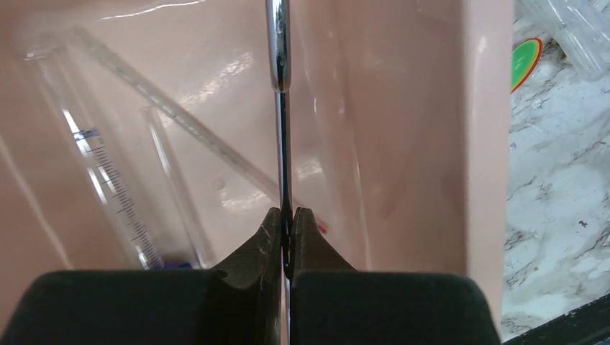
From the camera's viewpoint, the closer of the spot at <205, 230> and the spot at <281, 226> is the spot at <281, 226>.
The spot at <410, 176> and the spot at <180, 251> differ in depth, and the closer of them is the spot at <410, 176>.
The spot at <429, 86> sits 8.1 cm from the camera.
